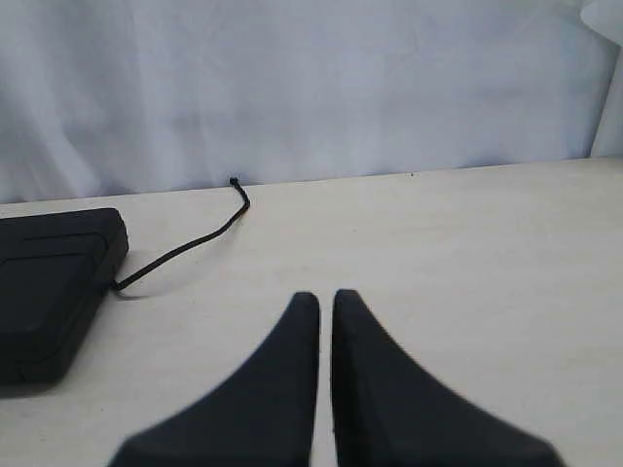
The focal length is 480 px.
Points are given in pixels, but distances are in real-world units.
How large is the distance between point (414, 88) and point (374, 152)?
108 mm

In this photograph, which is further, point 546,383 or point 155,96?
point 155,96

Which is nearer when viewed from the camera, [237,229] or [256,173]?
[237,229]

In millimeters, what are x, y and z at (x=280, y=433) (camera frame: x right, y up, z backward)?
(-3, -26, -57)

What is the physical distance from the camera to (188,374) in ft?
1.316

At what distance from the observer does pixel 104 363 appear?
0.418 metres

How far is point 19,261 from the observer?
0.452 meters

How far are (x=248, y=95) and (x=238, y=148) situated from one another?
8.2 cm

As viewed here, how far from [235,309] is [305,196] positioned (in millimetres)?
262

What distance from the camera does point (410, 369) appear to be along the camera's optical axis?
0.262ft

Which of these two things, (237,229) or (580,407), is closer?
(580,407)

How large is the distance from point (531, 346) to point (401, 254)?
0.172 m

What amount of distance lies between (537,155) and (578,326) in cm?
38.9

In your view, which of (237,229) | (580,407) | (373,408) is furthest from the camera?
(237,229)

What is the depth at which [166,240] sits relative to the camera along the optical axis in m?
0.604

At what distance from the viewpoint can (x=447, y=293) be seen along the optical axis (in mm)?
471

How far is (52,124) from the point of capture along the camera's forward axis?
2.282 ft

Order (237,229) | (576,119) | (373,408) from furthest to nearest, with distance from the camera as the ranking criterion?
1. (576,119)
2. (237,229)
3. (373,408)

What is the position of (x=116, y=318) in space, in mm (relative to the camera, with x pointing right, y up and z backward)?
(-189, -103, -471)

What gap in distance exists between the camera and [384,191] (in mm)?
692

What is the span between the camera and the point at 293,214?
643mm

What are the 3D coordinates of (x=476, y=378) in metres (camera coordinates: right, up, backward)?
(0.129, -0.129, -0.376)

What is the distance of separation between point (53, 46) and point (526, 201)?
0.659 m
